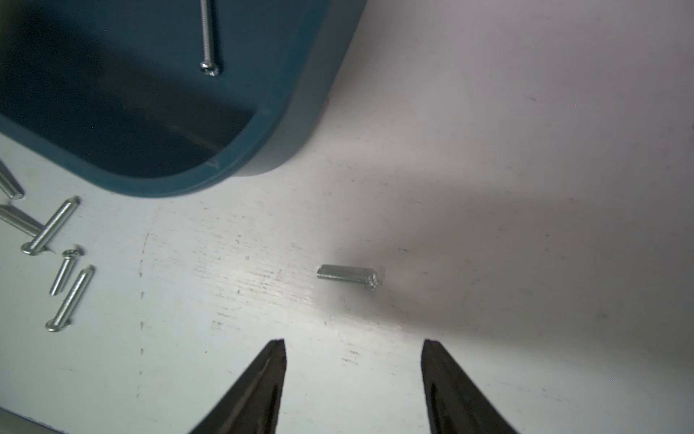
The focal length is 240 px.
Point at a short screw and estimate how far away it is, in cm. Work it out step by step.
Position in the image: (347, 277)
Endpoints: (319, 267), (380, 281)
Apparent span = sqrt((380 - 319)^2 + (281 - 267)^2) = 63 px
Real span ≈ 3.5 cm
Depth = focal length * real span / apparent span = 240 * 3.5 / 63 = 13.3 cm
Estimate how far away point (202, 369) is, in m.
0.153
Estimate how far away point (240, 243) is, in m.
0.143
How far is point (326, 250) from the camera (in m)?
0.138
